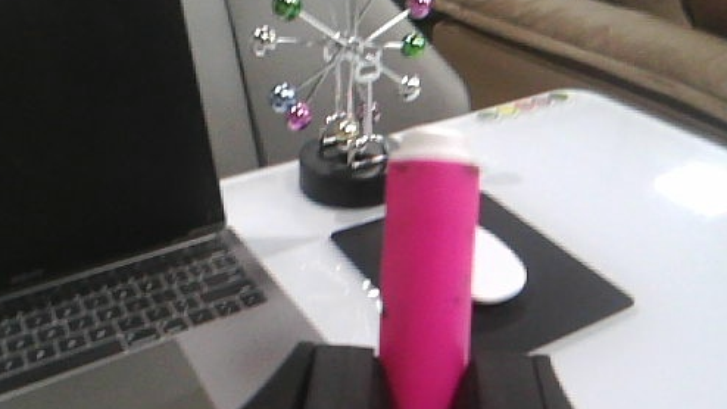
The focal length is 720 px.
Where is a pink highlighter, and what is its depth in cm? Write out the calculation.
Pixel: (431, 184)
Edge pixels: (386, 374), (459, 379)
Apparent size = sqrt((459 - 386)^2 + (379 - 374)^2) = 73 px
Real size ≈ 1.1 cm
Distance from the camera = focal length * real size / apparent size = 720 * 1.1 / 73 = 10.8 cm
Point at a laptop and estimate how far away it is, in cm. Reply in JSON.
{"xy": [118, 319], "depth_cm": 50.3}
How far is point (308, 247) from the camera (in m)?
0.603
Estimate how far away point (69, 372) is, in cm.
45.8
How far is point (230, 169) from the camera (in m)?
0.877
